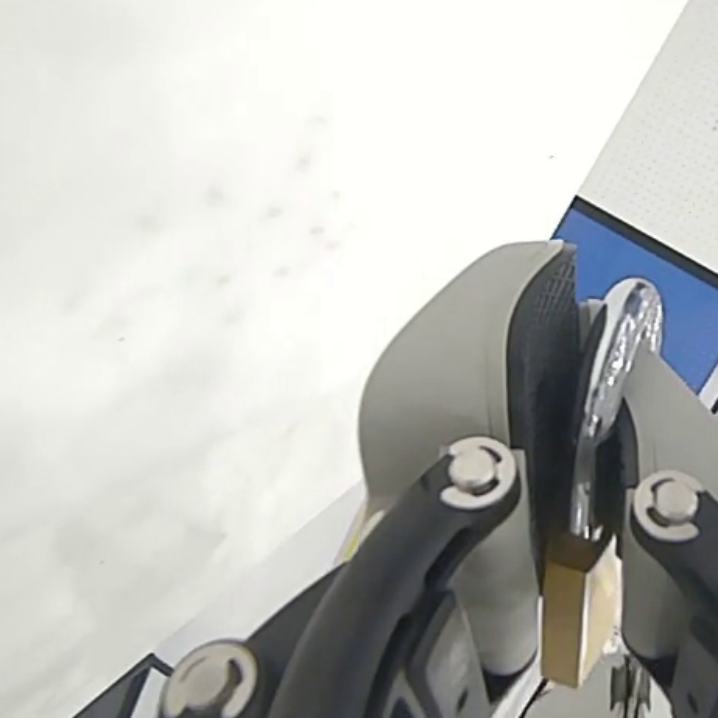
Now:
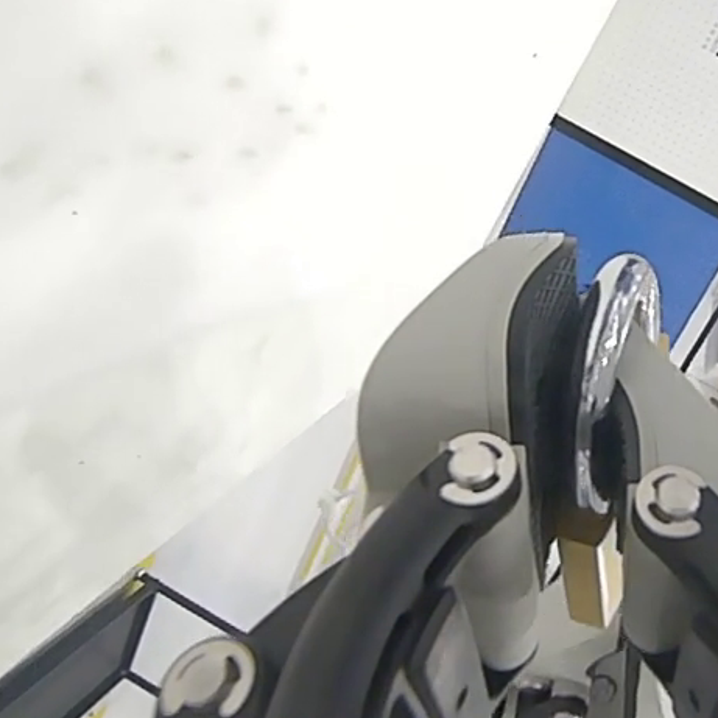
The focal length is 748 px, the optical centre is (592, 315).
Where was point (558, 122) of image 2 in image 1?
[577, 202]
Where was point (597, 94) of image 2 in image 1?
[613, 175]
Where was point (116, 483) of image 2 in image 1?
[134, 575]
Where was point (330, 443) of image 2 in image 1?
[335, 513]
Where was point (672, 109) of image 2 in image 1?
[682, 188]
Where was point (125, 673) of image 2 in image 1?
out of view
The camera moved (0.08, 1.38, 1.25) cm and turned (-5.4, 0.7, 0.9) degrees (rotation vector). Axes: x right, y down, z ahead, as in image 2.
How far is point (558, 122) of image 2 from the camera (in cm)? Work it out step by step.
In image 1: (577, 202)
Lens distortion: small
Corrected for the turn = (577, 202) rotated by (5.4, -0.7, -0.9) degrees = (565, 129)
Shift in x = 565 − 558 = 7 px, too small to triangulate
Depth by eye ≈ 309.5 cm
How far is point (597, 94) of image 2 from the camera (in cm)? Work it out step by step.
In image 1: (613, 175)
Lens distortion: small
Corrected for the turn = (613, 175) rotated by (5.4, -0.7, -0.9) degrees = (601, 100)
Shift in y = 100 − 94 = 6 px, too small to triangulate
Depth by eye ≈ 303.0 cm
